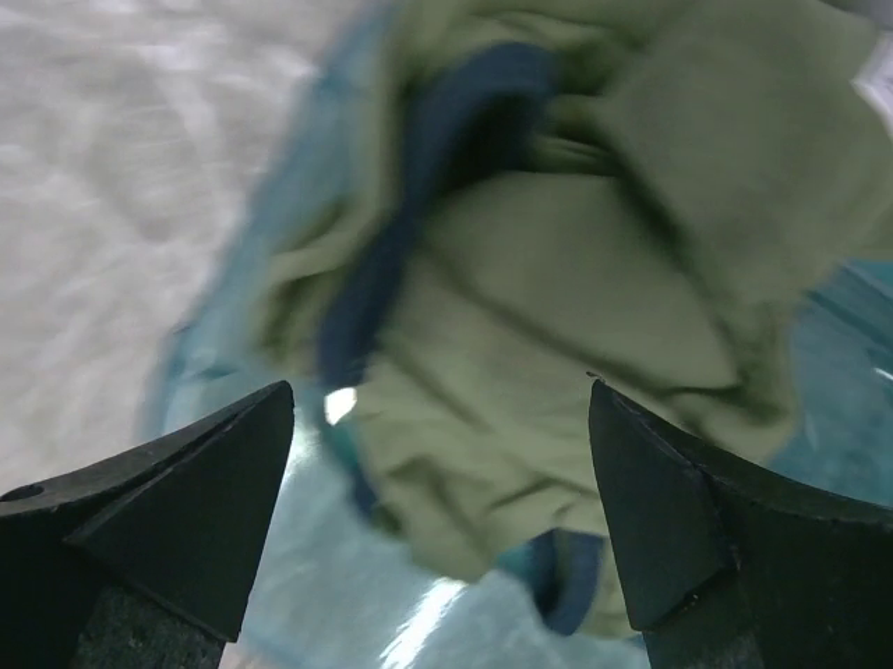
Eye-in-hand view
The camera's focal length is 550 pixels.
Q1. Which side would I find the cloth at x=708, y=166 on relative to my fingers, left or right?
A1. right

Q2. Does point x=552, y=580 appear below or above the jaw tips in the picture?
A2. below

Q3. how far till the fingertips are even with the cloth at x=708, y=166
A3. 5.7 cm

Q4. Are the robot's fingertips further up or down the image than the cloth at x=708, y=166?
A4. down

